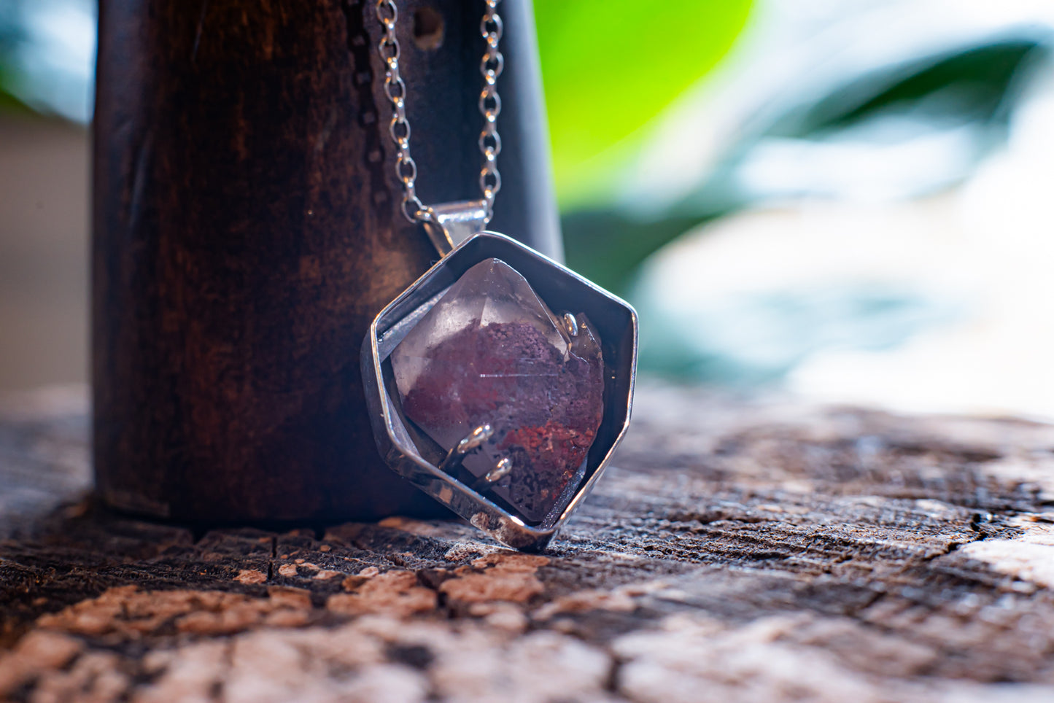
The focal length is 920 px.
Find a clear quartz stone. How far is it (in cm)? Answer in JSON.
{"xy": [505, 385], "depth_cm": 8.5}
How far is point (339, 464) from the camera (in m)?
0.091
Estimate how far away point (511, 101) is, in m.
0.098
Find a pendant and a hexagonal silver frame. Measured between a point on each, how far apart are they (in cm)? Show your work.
Pendant: pixel (501, 381), depth ≈ 8.5 cm
Hexagonal silver frame: pixel (558, 298), depth ≈ 8.8 cm
Offset in the image plane ≈ 0.9 cm
Depth offset = 8.8 - 8.5 = 0.3 cm
Straight-line distance = √(offset in the image plane² + depth offset²) = √(0.9² + 0.3²) = 0.9 cm
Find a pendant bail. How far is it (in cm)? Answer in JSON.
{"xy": [455, 222], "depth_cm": 9.0}
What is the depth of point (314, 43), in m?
0.087
